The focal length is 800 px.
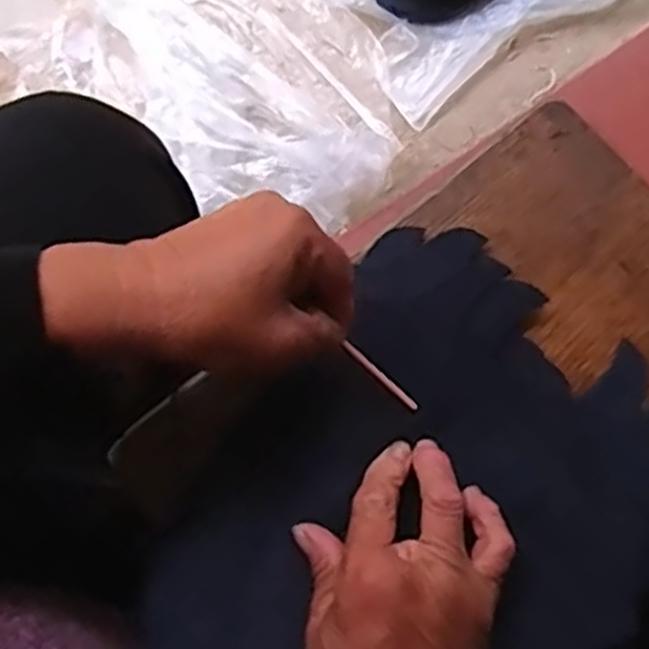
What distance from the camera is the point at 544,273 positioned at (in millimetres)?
447

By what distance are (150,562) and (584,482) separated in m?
0.220

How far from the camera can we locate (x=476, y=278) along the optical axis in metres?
0.432

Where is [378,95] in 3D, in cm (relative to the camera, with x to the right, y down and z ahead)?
(6.7, -28.3, 96.5)

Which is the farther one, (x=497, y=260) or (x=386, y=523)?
(x=497, y=260)

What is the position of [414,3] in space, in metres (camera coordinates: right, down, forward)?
(0.114, -0.407, 0.981)

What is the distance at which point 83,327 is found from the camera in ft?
1.019

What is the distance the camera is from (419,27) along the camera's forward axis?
38.79 inches

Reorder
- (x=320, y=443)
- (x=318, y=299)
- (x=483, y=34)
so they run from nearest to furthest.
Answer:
(x=318, y=299)
(x=320, y=443)
(x=483, y=34)

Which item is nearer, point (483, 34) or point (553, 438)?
point (553, 438)

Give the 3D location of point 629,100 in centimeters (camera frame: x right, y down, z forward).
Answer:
(37.6, -27.6, 93.8)

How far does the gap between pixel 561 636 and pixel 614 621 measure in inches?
1.09

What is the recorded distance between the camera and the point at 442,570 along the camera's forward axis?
35.5 centimetres

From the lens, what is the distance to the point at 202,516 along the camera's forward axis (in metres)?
0.402

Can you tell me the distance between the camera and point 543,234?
0.452 meters

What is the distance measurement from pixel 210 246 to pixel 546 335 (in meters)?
0.203

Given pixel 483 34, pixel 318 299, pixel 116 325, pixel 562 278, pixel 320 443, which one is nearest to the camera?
pixel 116 325

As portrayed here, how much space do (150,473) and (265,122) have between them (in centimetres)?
57.3

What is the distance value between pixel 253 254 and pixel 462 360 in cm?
14.1

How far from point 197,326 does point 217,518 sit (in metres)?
0.122

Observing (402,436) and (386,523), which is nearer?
(386,523)

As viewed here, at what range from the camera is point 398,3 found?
0.983 metres

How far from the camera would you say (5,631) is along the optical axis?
356 millimetres
